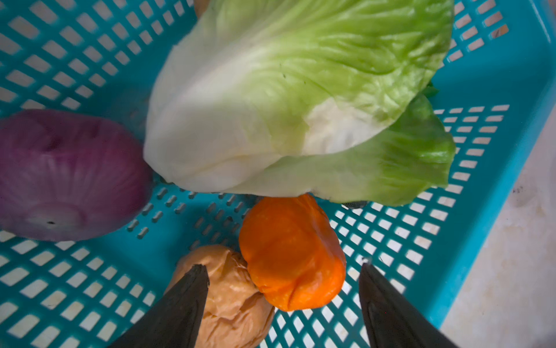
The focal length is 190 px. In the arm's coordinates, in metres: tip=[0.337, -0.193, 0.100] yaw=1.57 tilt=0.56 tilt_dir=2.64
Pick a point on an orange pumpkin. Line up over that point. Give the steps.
Orange pumpkin: at (292, 253)
Where the gripper would land: (266, 253)
Gap right in the picture ≈ 0.014 m
Gap up in the picture ≈ 0.002 m
Picture right, in the arm's axes = (cos(yaw), sin(yaw)) = (cos(1.57), sin(1.57)) = (0.001, 1.000)
Picture up, in the arm's axes = (-sin(yaw), cos(yaw)) = (-1.000, 0.001)
Move = gap right * picture right + gap up * picture up = 0.014 * (0.001, 1.000) + 0.002 * (-1.000, 0.001) = (-0.002, 0.014) m
Target = tip + move = (0.337, -0.193) + (-0.002, 0.014) = (0.335, -0.179) m
Distance to move = sqrt((-0.002)^2 + 0.014^2) = 0.014 m
Lined up before the move (within 0.02 m)? 0.014 < 0.02, so yes
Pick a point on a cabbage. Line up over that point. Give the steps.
Cabbage: at (286, 77)
Where the gripper would land: (266, 253)
Gap right in the picture ≈ 0.001 m
Gap up in the picture ≈ 0.088 m
Picture right, in the arm's axes = (cos(yaw), sin(yaw)) = (cos(1.57), sin(1.57)) = (0.001, 1.000)
Picture up, in the arm's axes = (-sin(yaw), cos(yaw)) = (-1.000, 0.001)
Move = gap right * picture right + gap up * picture up = 0.001 * (0.001, 1.000) + 0.088 * (-1.000, 0.001) = (-0.088, 0.001) m
Target = tip + move = (0.337, -0.193) + (-0.088, 0.001) = (0.249, -0.192) m
Distance to move = sqrt((-0.088)^2 + 0.001^2) = 0.088 m
Lined up before the move (within 0.02 m)? 0.088 >= 0.02, so no
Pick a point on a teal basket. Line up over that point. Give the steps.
Teal basket: at (84, 52)
Where the gripper would land: (266, 253)
Gap right in the picture ≈ -0.110 m
Gap up in the picture ≈ 0.118 m
Picture right, in the arm's axes = (cos(yaw), sin(yaw)) = (cos(1.57), sin(1.57)) = (0.001, 1.000)
Picture up, in the arm's axes = (-sin(yaw), cos(yaw)) = (-1.000, 0.001)
Move = gap right * picture right + gap up * picture up = -0.110 * (0.001, 1.000) + 0.118 * (-1.000, 0.001) = (-0.118, -0.110) m
Target = tip + move = (0.337, -0.193) + (-0.118, -0.110) = (0.219, -0.303) m
Distance to move = sqrt((-0.118)^2 + (-0.110)^2) = 0.161 m
Lined up before the move (within 0.02 m)? 0.161 >= 0.02, so no
